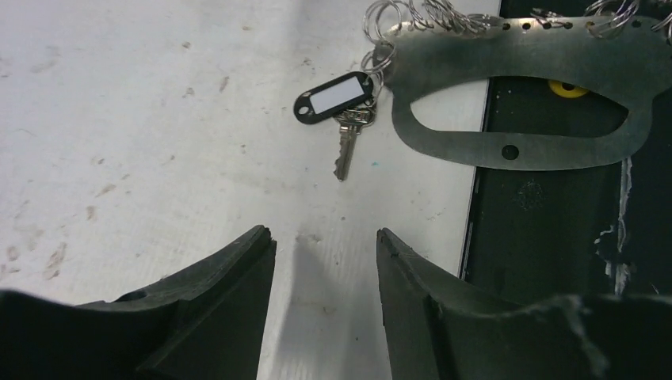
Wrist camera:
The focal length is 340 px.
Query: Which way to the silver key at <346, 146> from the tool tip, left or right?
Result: It's right for the silver key at <346, 146>.
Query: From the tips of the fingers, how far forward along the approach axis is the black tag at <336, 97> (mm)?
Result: Around 89 mm forward.
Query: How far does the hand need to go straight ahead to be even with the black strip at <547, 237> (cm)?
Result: I'd say 0.7 cm.
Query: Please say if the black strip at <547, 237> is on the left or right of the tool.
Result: From what I can see, right.
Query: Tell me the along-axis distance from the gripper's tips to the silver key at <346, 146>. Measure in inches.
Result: Roughly 2.4 in ahead of the tips.
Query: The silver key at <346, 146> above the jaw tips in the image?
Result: Yes.
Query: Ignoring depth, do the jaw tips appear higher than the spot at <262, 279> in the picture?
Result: Yes.
